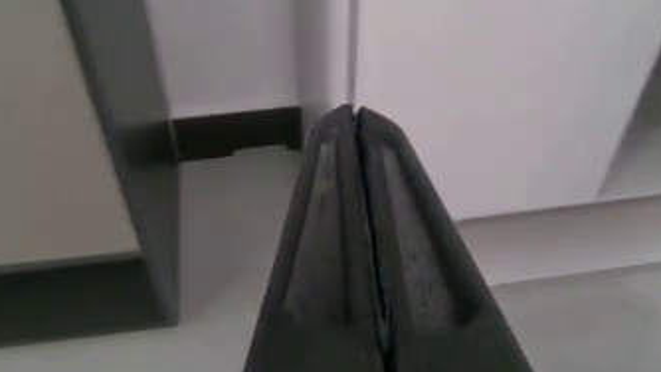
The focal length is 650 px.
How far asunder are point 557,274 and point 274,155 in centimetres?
37.7

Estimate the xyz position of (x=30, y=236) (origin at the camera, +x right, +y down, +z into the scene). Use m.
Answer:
(-0.261, 0.044, 0.550)

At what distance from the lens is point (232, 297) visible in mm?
721

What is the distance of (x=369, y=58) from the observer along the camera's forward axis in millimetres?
475

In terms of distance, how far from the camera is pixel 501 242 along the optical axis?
0.756 meters

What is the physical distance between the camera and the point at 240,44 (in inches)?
30.07

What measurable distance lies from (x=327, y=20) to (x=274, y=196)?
384mm

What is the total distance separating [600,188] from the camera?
2.131 ft

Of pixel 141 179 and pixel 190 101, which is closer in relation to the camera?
pixel 141 179

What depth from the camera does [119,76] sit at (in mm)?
526

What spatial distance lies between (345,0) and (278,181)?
1.380 feet

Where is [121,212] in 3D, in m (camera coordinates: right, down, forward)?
(-0.180, 0.023, 0.550)

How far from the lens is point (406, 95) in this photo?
506mm

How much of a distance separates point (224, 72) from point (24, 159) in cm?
33.8

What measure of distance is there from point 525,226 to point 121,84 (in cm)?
48.5

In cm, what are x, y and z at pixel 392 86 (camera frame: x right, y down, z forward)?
(4.7, -7.7, 49.6)

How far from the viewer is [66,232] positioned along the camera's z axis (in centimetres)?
55.6

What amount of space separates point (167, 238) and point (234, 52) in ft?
0.799

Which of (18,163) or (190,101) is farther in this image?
(190,101)

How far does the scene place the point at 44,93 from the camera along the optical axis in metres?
0.449

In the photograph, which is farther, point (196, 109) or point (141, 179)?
point (196, 109)
